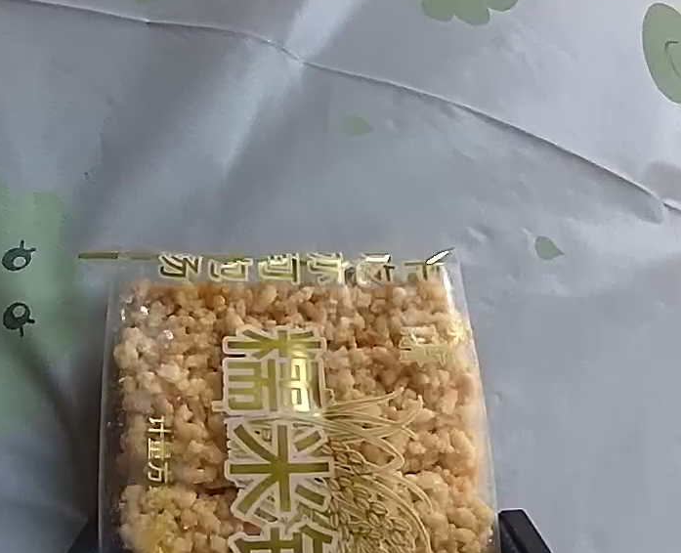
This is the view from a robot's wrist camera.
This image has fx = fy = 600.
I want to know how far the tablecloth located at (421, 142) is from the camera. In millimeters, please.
161 mm or so.
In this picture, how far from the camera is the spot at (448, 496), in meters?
Maybe 0.10 m.
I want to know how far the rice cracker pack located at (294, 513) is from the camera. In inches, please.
Maybe 4 in.
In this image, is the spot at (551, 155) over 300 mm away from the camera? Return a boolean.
False
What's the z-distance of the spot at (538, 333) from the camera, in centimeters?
14 cm from the camera.
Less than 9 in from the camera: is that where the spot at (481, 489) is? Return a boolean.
True
